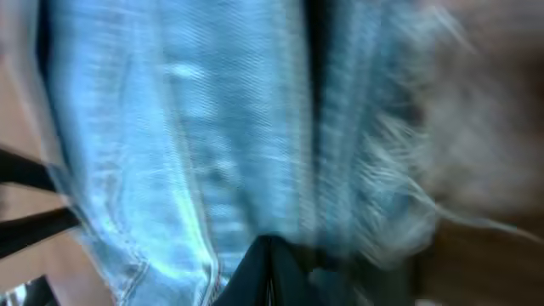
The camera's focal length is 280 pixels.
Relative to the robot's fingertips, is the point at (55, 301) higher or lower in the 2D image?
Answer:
lower
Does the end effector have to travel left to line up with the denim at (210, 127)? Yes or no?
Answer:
yes
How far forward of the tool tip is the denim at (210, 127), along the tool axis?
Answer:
36 millimetres
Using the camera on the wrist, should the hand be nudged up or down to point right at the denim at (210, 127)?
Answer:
up
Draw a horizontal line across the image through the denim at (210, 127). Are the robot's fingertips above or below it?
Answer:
below
